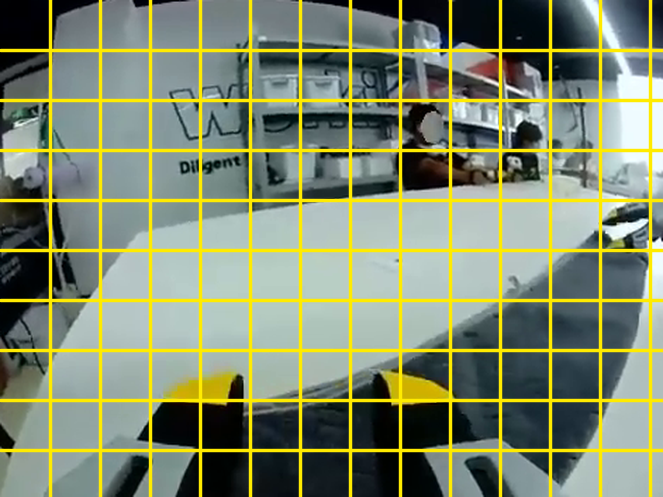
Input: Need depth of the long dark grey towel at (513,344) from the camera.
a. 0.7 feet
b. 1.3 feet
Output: a
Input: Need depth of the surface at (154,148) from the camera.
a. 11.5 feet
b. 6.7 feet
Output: b
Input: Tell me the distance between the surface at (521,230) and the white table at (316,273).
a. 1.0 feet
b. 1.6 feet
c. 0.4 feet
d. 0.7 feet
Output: b
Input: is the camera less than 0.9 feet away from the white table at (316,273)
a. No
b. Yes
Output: a
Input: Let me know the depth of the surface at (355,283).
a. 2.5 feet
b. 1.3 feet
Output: b
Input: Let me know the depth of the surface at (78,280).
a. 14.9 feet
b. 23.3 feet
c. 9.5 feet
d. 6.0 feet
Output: d
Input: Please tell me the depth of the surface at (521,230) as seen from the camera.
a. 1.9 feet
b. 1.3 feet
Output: a
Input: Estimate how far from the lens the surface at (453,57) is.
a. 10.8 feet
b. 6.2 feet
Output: a
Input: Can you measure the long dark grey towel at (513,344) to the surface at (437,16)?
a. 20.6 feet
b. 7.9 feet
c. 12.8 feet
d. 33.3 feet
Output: c
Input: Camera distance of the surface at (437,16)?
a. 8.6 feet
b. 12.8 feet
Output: a
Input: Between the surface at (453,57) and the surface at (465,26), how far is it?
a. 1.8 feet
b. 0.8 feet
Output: a
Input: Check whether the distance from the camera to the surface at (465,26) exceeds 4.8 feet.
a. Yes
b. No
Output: a
